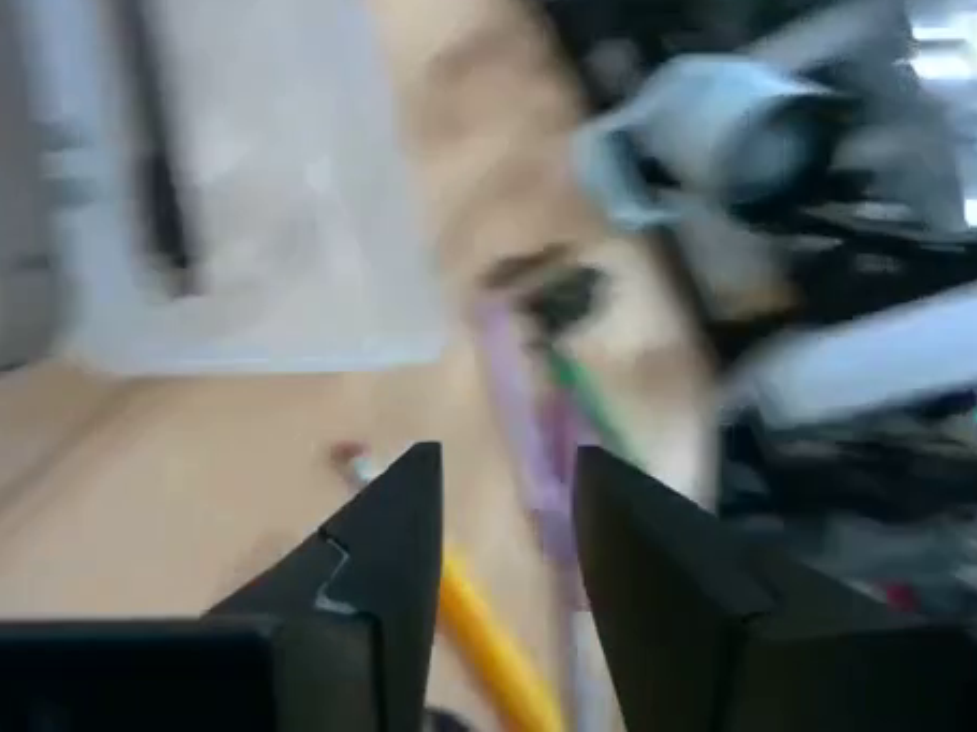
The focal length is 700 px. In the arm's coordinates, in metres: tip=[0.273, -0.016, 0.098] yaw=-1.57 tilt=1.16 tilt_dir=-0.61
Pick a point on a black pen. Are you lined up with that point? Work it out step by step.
Black pen: pixel (166, 217)
Spot straight below the gripper: (161, 558)
Gap right in the picture: about -0.021 m
Gap up in the picture: about 0.086 m
Picture right, in the arm's axes = (cos(yaw), sin(yaw)) = (cos(-1.57), sin(-1.57)) = (0.001, -1.000)
Picture up, in the arm's axes = (-sin(yaw), cos(yaw)) = (1.000, 0.001)
Move = gap right * picture right + gap up * picture up = -0.021 * (0.001, -1.000) + 0.086 * (1.000, 0.001) = (0.086, 0.021) m
New position = tip + move = (0.273, -0.016) + (0.086, 0.021) = (0.359, 0.005) m
Length of the move = sqrt(0.086^2 + 0.021^2) = 0.089 m
Lined up (within 0.02 m)? 0.089 >= 0.02, so no
